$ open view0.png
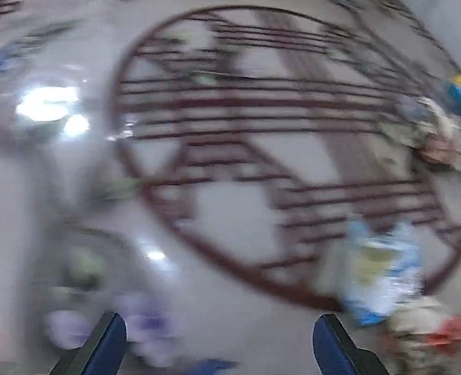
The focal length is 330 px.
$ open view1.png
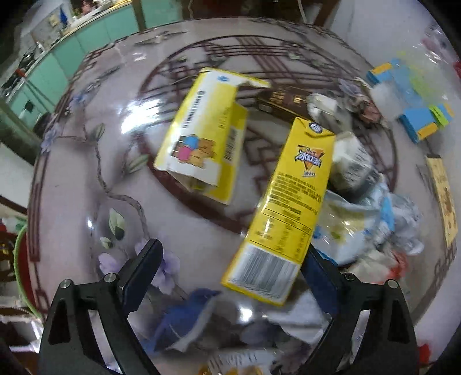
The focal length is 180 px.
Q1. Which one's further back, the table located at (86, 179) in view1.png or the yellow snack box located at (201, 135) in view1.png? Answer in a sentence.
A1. It's the table.

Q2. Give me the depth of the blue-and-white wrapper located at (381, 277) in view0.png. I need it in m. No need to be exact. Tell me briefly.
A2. Around 0.23 m.

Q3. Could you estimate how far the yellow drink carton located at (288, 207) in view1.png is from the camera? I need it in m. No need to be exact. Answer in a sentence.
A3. It's 0.10 m away.

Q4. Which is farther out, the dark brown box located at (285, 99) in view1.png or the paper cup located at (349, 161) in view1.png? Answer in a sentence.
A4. It's the dark brown box.

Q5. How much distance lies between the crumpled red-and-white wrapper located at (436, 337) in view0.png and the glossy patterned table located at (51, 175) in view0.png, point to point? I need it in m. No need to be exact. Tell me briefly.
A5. roughly 0.30 m

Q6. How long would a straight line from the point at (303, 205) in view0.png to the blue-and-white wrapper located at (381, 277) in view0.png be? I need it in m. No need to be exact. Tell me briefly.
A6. Around 0.09 m, point to point.

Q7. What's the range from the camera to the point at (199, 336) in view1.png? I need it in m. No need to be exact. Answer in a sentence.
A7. That's 0.12 m.

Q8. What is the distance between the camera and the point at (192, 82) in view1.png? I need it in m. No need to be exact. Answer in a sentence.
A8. It's 0.22 m away.

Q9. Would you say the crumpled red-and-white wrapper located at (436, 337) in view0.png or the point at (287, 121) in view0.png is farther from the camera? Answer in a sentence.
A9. It's the point at (287, 121) in view0.png.

